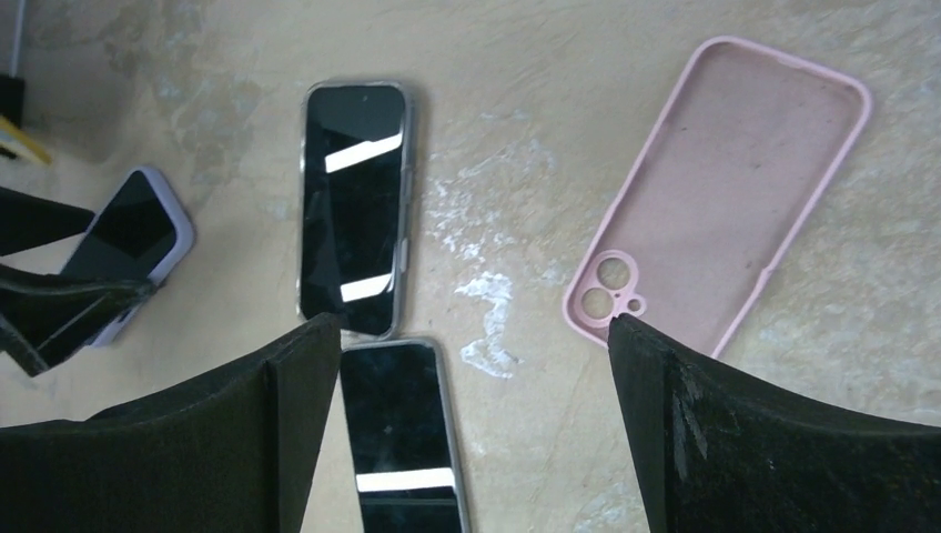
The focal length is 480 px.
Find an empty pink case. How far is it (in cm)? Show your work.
Location: (721, 193)
Opposite edges: (635, 162), (789, 245)
Size in the image = √((789 - 635)² + (245 - 162)²) = 175 px
True size ≈ 7.8 cm
Depth = focal length × true size / size in the image = 480 × 7.8 / 175 = 21.4 cm
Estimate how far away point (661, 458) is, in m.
0.107
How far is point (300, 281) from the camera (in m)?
0.306
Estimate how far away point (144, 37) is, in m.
0.350
